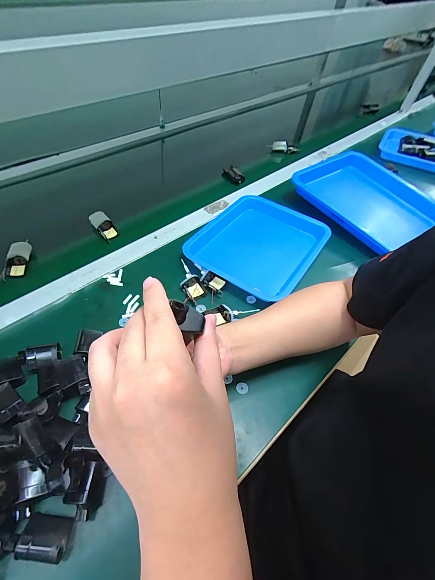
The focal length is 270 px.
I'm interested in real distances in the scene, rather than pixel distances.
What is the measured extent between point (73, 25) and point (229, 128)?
73.1 centimetres

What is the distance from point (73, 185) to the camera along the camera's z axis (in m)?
0.83

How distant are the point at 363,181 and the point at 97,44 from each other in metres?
0.70

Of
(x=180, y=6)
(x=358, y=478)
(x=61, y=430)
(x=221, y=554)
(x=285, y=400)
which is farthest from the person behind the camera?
(x=180, y=6)

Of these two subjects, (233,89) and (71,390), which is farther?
(233,89)

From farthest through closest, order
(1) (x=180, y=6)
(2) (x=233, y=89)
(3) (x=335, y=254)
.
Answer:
(2) (x=233, y=89) → (1) (x=180, y=6) → (3) (x=335, y=254)

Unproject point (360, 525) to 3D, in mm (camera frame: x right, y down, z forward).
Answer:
(120, 201, 215)

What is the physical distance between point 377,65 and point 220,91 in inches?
61.49

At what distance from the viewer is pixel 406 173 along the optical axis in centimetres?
92.2

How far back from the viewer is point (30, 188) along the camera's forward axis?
0.74 m

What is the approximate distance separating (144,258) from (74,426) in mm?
341

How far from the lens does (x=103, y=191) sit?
0.95 meters

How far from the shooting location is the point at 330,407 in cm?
34.9

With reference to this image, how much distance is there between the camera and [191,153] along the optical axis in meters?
1.20

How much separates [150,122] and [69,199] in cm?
36.7

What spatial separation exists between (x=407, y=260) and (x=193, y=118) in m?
1.01

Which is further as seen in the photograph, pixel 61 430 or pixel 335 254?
pixel 335 254

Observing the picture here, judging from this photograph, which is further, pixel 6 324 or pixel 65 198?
pixel 65 198

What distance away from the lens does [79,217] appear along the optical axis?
3.095 ft

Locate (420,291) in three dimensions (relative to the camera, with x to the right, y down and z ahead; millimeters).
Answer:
(186, 6, 271)

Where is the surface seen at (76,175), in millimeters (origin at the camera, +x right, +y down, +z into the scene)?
(-427, -333, 813)

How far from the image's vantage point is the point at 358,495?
0.760 ft

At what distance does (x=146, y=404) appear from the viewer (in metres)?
0.13
